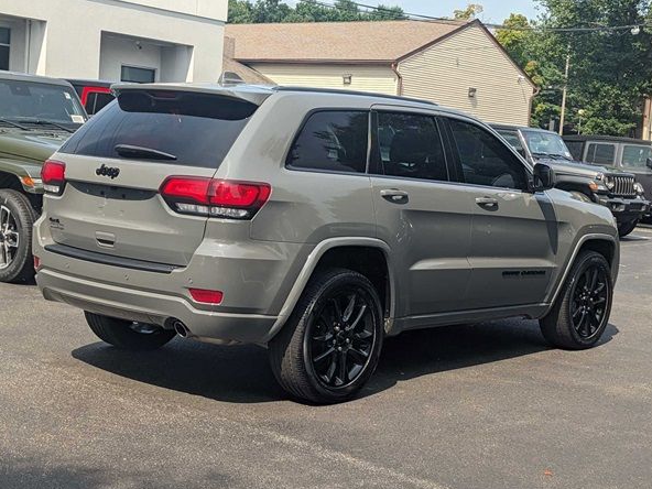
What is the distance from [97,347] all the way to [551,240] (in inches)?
135

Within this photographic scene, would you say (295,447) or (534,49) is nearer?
(295,447)

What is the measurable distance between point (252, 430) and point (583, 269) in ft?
12.0

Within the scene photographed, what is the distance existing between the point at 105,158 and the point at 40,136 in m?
4.09

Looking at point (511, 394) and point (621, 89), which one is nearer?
point (511, 394)

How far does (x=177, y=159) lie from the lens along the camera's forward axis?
549 cm

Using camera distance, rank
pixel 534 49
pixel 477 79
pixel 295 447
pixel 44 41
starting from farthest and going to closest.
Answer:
pixel 534 49, pixel 477 79, pixel 44 41, pixel 295 447

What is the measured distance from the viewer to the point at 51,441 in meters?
4.78

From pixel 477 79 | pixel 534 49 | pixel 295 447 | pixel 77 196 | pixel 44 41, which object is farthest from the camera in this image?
pixel 534 49

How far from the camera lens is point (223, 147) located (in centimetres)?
545

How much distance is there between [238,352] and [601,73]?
145ft

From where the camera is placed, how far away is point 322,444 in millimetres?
5034

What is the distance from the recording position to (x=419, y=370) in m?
6.85

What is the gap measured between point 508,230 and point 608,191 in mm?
11272

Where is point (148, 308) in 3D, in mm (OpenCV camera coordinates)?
(-977, 354, 5433)

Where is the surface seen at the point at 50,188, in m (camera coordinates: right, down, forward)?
(-1.69, -0.34, 6.07)

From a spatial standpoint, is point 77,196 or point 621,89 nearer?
point 77,196

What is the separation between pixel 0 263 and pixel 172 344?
2.45 metres

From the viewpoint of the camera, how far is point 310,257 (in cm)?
554

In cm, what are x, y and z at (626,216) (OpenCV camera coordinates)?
(544, -51, 1786)

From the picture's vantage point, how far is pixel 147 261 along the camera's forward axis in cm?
549

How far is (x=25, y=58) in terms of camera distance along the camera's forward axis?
25896 mm

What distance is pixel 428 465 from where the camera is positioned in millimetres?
4847
